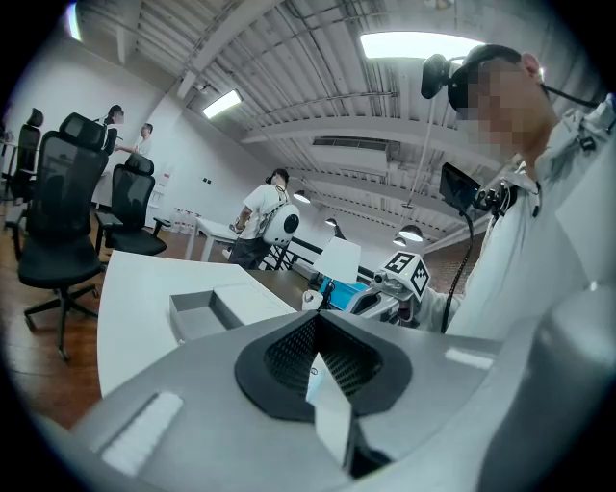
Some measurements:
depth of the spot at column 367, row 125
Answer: 168.3 cm
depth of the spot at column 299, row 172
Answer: 437.6 cm
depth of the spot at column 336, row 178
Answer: 383.2 cm
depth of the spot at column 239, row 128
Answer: 309.0 cm
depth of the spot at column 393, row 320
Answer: 25.6 cm
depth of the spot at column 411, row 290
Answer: 22.6 cm
